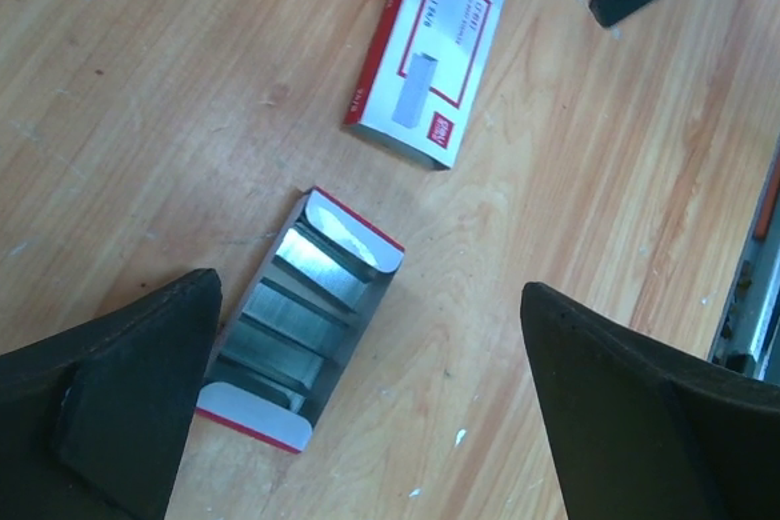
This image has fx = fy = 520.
Query: gripper axis vs the white-and-red box at 428,54: inside 0.01 m? (Y/N)
Result: N
Query: For this image, determine the depth of the white-and-red box at 428,54. Reply in plain English.
Result: The white-and-red box at 428,54 has a depth from the camera of 0.173 m.
